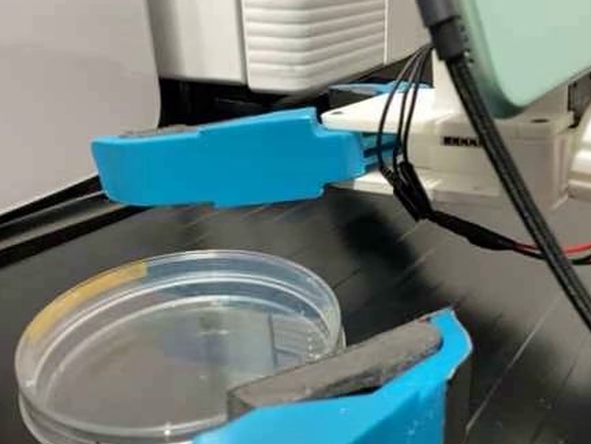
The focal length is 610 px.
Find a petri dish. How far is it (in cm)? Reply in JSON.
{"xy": [141, 362], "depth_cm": 18.3}
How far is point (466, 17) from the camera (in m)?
0.121
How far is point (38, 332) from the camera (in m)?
0.177
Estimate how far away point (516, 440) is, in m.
0.171
